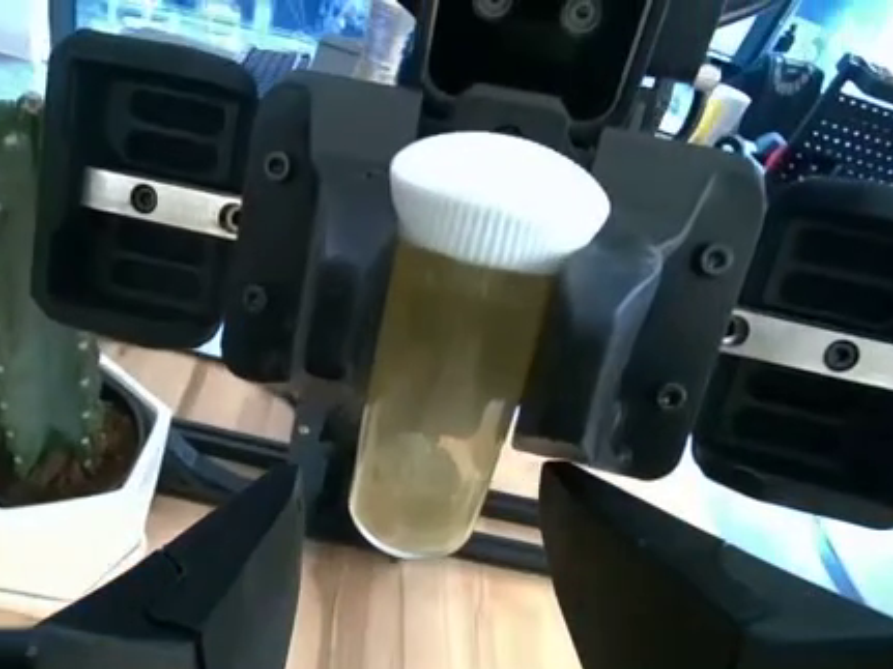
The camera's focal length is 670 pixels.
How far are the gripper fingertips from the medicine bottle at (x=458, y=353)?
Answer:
27mm.
